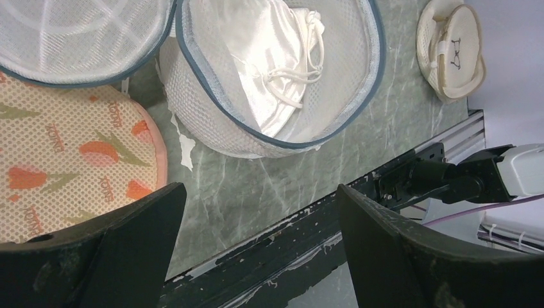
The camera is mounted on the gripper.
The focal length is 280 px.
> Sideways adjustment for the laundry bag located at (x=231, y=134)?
2.5 centimeters left
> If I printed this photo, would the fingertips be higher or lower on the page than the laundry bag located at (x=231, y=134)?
lower
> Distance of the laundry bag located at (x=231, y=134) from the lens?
20.8 centimeters
